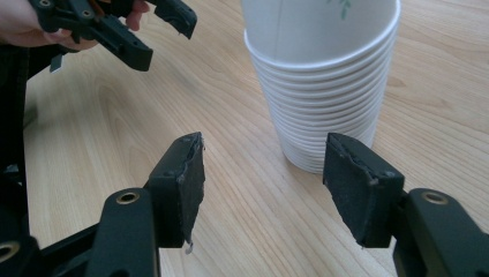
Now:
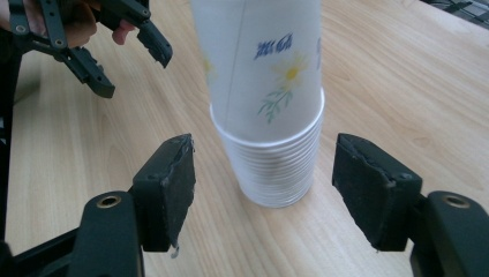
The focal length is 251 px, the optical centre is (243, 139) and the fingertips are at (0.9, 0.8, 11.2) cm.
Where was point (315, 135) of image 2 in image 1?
[387, 55]
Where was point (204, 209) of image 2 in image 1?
[250, 191]
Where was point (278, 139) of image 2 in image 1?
[337, 55]
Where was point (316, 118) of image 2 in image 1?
[390, 27]
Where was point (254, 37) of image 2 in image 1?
out of view
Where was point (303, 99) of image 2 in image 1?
out of view
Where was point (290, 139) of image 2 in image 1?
[356, 53]
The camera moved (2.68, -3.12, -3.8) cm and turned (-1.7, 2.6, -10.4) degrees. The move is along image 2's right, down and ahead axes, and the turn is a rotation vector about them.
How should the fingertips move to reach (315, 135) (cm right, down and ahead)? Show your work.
In image 1: (387, 55)
Lens distortion: small
Without the rotation = (387, 55) rotated by (1.7, -2.6, 10.4) degrees = (387, 75)
Disparity in x = 387 - 315 = 72 px
Pixels from centre = 387 - 243 = 144 px
Depth = (focal length * move right - pixels from centre * move ahead) / disparity = (251 * 2.68 - 144 * (-3.8)) / 72 = (672.68 - (-547.2)) / 72 = 1219.88 / 72 = 16.9 cm
Right of the camera = (x - centre x) * depth / focal length = (315 - 243) * 16.9 / 251 = 4.8 cm
Down from the camera = (y - centre y) * depth / focal length = (135 - 139) * 16.9 / 251 = -0.3 cm
From the fingertips = (right, down, depth) - fingertips = (4.8, -0.3, 16.9) - (0.9, 0.8, 11.2) = (3.9, -1.1, 5.7) cm
Is that point where the fingertips would close? no
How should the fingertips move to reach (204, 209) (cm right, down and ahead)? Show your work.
In image 1: (250, 191)
Lens distortion: small
Without the rotation = (250, 191) rotated by (1.7, -2.6, 10.4) degrees = (230, 183)
Disparity in x = 230 - 204 = 26 px
Pixels from centre = 230 - 243 = -13 px
Depth = (focal length * move right - pixels from centre * move ahead) / disparity = (251 * 2.68 - (-13) * (-3.8)) / 26 = (672.68 - 49.4) / 26 = 623.28 / 26 = 24.0 cm
Right of the camera = (x - centre x) * depth / focal length = (204 - 243) * 24.0 / 251 = -3.7 cm
Down from the camera = (y - centre y) * depth / focal length = (209 - 139) * 24.0 / 251 = 6.7 cm
From the fingertips = (right, down, depth) - fingertips = (-3.7, 6.7, 24.0) - (0.9, 0.8, 11.2) = (-4.6, 5.9, 12.8) cm
Is that point where the fingertips would close? no
